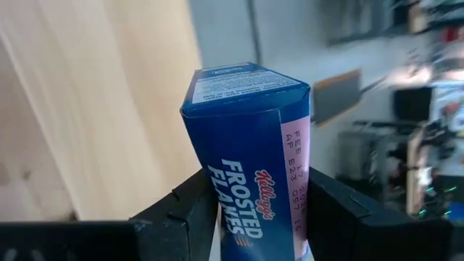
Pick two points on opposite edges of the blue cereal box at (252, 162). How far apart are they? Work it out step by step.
Physical size: about 3.6 cm
Edge pixels: (200, 162), (309, 162)
Apparent size = 309 - 200 = 109 px
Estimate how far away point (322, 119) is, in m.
2.764
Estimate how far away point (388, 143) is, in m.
3.038
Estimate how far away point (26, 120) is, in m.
0.317
